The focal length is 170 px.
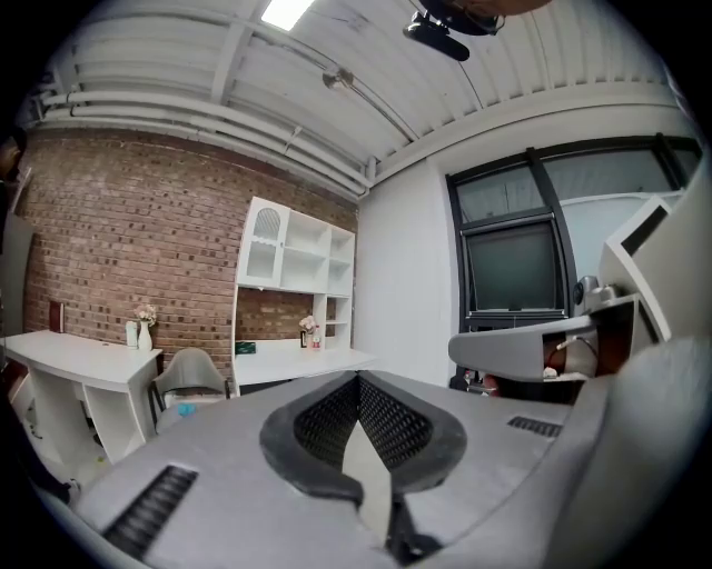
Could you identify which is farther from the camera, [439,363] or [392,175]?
[392,175]

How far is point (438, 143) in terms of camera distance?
1.327 m

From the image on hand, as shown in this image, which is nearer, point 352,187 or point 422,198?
point 422,198

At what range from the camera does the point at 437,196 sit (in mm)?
1418

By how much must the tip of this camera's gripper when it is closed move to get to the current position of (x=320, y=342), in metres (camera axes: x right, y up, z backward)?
(-0.338, -0.485, -1.323)

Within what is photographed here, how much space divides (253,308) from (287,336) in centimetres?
42.0

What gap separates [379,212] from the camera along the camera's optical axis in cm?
200.4

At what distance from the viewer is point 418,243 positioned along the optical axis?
155.9 centimetres

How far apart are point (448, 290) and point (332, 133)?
6.678 ft

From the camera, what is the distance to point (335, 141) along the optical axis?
5.342ft

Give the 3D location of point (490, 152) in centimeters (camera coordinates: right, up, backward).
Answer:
(136.0, 134.2, -120.8)

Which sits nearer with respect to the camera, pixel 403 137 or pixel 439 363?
pixel 439 363

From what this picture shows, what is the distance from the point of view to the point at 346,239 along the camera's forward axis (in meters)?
1.816

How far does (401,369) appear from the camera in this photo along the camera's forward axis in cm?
150.4

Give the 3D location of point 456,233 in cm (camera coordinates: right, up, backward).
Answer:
(97.5, 48.2, -149.8)

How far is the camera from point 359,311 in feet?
6.656

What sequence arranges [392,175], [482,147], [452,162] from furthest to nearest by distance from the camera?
[392,175] → [452,162] → [482,147]

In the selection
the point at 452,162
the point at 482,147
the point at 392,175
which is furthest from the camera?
the point at 392,175

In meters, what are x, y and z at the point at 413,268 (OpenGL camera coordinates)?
(0.530, 0.136, -1.572)

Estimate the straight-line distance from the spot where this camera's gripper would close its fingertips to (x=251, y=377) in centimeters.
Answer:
96.2

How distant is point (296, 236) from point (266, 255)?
487 millimetres

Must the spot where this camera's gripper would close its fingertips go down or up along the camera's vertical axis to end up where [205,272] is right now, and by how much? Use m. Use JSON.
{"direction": "up", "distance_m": 0.132}

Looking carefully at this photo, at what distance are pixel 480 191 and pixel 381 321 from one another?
1842 millimetres

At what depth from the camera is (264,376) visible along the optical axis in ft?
2.564

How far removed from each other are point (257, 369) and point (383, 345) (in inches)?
47.98

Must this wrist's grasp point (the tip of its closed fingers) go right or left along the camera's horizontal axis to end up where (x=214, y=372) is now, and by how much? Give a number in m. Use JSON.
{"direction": "left", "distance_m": 1.028}

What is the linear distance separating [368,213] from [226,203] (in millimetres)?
1639
